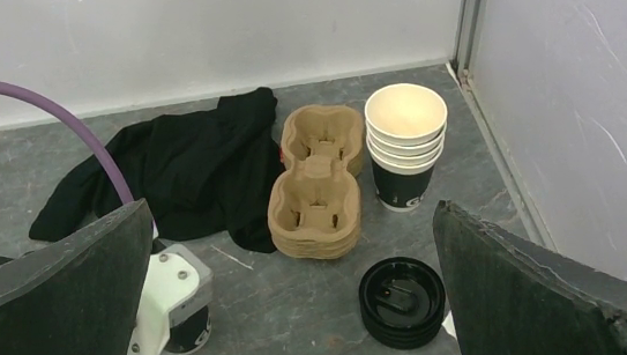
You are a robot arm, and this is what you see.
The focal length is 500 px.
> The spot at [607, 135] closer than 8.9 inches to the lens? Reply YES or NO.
NO
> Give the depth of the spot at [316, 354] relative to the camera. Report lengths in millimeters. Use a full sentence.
Looking through the camera, the spot at [316, 354] is about 563 millimeters away.
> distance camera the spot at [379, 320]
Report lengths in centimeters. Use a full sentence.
The z-distance from the camera to the spot at [379, 320] is 53 centimeters.
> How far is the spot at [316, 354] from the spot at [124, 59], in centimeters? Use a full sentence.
Between the spot at [316, 354] and the spot at [124, 59], the distance is 55 centimeters.
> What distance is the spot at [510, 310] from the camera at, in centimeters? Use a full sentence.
Seen from the camera, the spot at [510, 310] lies at a depth of 10 centimeters.
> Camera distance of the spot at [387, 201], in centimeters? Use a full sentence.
The camera is separated from the spot at [387, 201] by 66 centimeters.
